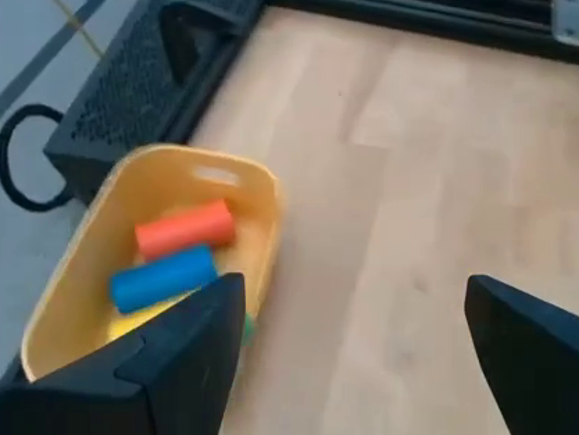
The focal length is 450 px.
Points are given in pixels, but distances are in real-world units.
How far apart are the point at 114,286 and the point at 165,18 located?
27.2cm

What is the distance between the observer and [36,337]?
220 mm

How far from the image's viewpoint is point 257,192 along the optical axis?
11.44 inches

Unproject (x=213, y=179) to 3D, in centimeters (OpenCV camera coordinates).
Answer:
(-5.0, -2.5, 30.0)

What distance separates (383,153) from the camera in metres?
0.351

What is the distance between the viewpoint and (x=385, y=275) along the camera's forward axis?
29.7 cm

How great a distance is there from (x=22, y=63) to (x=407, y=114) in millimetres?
1687

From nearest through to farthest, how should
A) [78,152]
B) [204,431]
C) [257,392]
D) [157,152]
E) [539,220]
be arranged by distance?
[204,431] → [257,392] → [157,152] → [539,220] → [78,152]

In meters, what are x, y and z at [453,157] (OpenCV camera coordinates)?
(0.129, -0.047, 0.347)

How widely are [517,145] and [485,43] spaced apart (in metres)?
0.120

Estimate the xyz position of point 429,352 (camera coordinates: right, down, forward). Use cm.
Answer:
(8.6, 8.2, 26.9)

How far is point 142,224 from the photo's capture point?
0.294 metres

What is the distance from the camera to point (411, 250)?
1.002ft

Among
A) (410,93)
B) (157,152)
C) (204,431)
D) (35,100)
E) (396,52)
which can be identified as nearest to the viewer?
(204,431)

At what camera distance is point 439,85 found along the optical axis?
38.9 cm

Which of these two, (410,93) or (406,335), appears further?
(410,93)

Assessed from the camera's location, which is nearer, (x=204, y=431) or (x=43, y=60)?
(x=204, y=431)

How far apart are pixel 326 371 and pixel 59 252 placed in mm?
1122

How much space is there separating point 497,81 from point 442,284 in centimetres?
21.0

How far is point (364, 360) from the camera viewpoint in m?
0.268

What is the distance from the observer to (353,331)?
0.910ft

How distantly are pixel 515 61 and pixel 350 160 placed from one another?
19.7 centimetres

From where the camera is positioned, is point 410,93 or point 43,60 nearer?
point 410,93
